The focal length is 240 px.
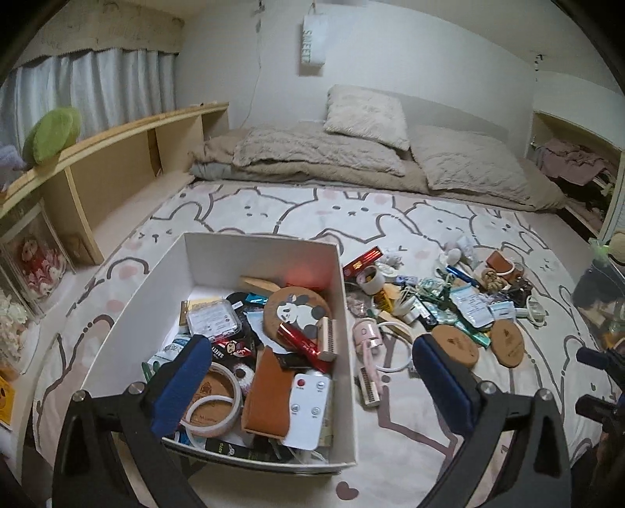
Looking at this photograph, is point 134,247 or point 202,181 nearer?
point 134,247

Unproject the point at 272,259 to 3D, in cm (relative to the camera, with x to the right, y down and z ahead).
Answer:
(-6.2, -1.4, 39.4)

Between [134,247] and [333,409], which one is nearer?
[333,409]

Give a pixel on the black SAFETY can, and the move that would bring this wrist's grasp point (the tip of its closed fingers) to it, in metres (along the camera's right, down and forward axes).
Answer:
[231, 350], offset (-0.098, 0.067, 0.145)

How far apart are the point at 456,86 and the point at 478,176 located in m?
0.620

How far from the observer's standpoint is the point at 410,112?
1.023m

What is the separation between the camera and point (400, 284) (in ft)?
1.491

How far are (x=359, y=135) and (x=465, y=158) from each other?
495 mm

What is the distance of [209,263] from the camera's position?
40.0 centimetres

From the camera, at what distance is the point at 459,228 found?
0.659 meters

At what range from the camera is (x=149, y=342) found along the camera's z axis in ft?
0.877

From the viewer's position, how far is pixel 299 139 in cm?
83.4

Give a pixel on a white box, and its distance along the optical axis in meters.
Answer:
(258, 254), 0.389 meters

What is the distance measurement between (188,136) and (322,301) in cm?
95.7

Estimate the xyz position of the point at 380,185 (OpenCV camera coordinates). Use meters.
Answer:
(0.270, -0.319, 0.853)

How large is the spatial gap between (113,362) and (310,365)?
0.241 m

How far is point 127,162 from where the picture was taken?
68.5 centimetres

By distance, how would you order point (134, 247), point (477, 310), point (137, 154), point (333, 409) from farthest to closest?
point (137, 154) > point (134, 247) > point (477, 310) > point (333, 409)

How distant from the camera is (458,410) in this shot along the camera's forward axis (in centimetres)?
6.2
